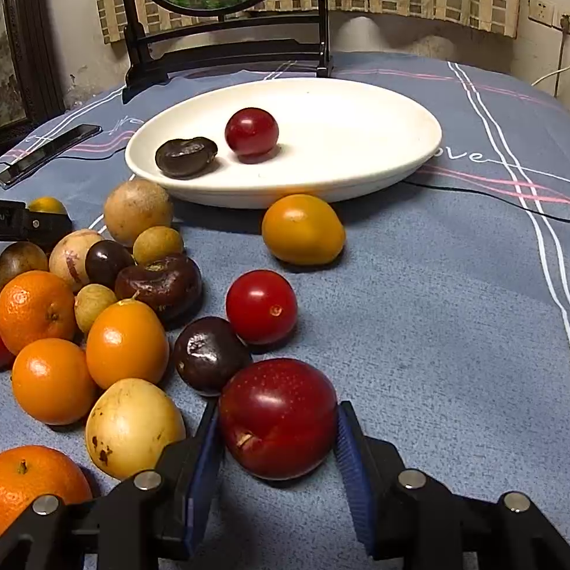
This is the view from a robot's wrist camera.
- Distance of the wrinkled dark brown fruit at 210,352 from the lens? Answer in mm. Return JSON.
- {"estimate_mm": 129}
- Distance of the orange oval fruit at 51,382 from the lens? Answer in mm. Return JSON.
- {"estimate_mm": 119}
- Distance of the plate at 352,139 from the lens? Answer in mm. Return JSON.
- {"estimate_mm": 274}
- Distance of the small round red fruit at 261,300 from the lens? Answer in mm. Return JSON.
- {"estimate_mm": 138}
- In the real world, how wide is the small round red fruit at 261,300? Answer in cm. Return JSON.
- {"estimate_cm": 2.8}
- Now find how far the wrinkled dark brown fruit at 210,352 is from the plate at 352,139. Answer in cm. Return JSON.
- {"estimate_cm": 23.7}
